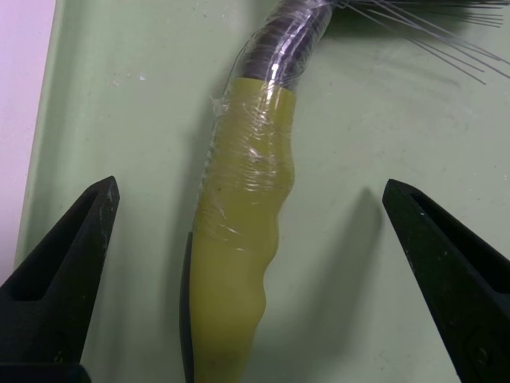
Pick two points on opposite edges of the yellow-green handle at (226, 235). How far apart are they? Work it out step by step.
Actual span ≈ 2.7 cm
Edge pixels: (193, 228), (277, 247)
Span in pixels = √((277 - 193)² + (247 - 228)²) = 86 px
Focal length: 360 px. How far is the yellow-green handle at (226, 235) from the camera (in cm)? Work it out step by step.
Distance = focal length × actual span / span in pixels = 360 × 2.7 / 86 = 11.3 cm
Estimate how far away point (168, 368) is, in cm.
14.0
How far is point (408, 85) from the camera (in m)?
0.131
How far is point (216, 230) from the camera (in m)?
0.106
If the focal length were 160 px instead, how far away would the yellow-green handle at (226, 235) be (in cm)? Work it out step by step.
Distance = focal length × actual span / span in pixels = 160 × 2.7 / 86 = 5.0 cm
